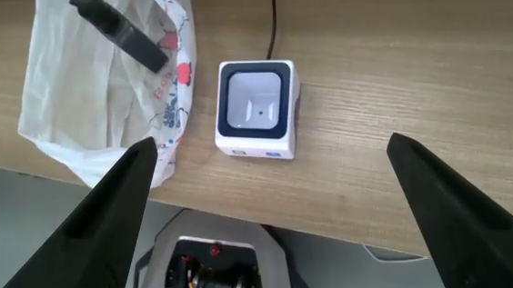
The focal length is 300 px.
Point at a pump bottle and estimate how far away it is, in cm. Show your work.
Pixel: (121, 30)
Endpoints: (110, 41), (127, 20)
Size in pixels = sqrt((127 - 110)^2 + (41 - 20)^2) = 27 px
Physical size ≈ 3.5 cm
Depth = focal length * physical size / size in pixels = 300 * 3.5 / 27 = 38.9 cm
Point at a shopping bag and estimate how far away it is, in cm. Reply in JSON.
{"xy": [94, 98], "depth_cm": 45.8}
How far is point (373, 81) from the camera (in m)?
0.38
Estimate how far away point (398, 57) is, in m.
0.38
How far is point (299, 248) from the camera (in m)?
1.08
